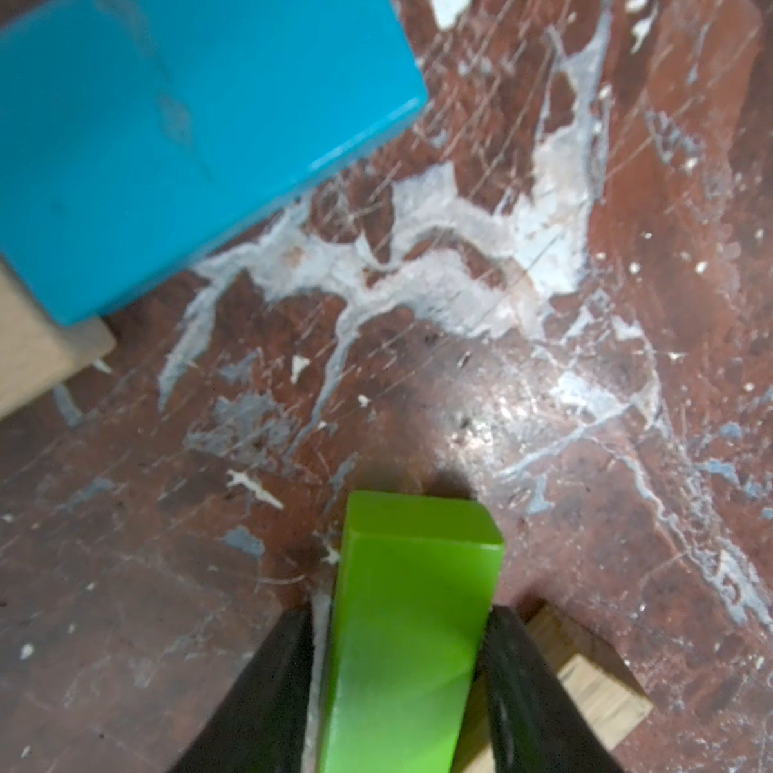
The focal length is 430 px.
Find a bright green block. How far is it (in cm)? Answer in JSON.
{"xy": [420, 545], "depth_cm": 7.8}
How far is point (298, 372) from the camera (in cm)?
8.2
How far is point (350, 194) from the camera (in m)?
0.074
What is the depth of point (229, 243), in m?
0.074
